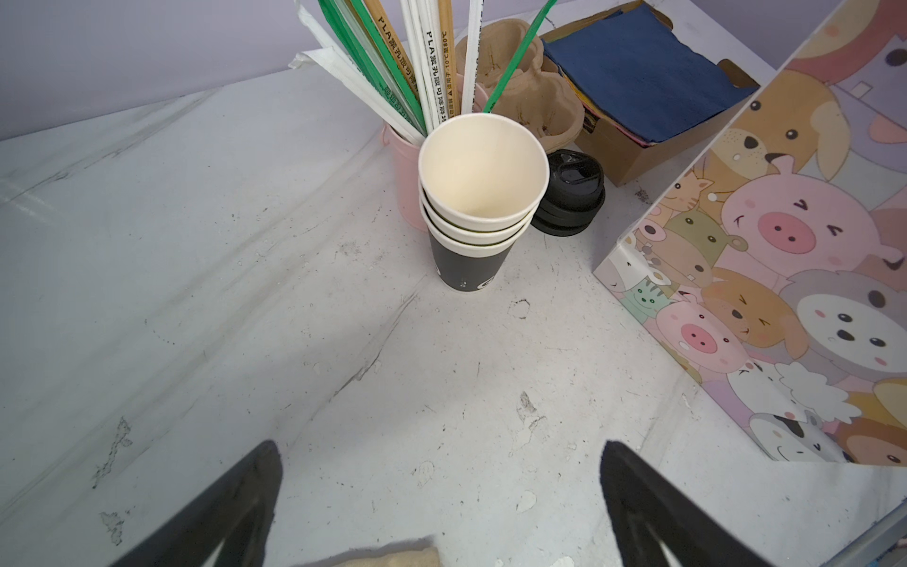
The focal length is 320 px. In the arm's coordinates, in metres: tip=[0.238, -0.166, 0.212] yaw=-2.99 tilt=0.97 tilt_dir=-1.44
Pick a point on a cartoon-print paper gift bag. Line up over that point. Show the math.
Cartoon-print paper gift bag: pixel (757, 270)
Going straight down, the gripper lands at: (442, 462)
Error right in the image ≈ 0.202 m
Error up in the image ≈ 0.100 m
Image right, in the arm's axes = (cos(yaw), sin(yaw)) = (cos(-2.99), sin(-2.99)) = (-0.989, -0.151)
Image up, in the arm's axes = (-sin(yaw), cos(yaw)) = (0.151, -0.989)
Move = error right × image right + error up × image up = 0.202 × (-0.989, -0.151) + 0.100 × (0.151, -0.989) = (-0.185, -0.129) m
Target = tip + move = (0.238, -0.166) + (-0.185, -0.129) = (0.053, -0.295) m
Distance to move = √((-0.185)² + (-0.129)²) = 0.226 m
Lined up already (within 0.02 m)? 0.226 ≥ 0.02, so no
